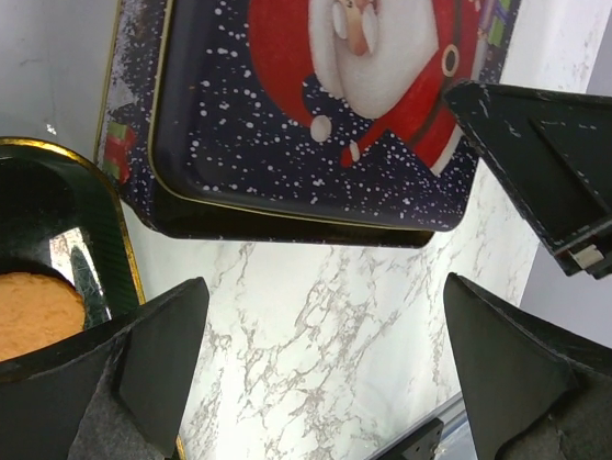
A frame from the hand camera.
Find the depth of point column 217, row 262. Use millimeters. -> 225 millimeters
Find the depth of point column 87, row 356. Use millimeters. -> 83 millimeters
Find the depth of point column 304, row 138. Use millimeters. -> 144 millimeters
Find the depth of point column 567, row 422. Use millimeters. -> 71 millimeters
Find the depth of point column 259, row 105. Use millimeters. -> 130 millimeters
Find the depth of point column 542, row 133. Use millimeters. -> 164 millimeters
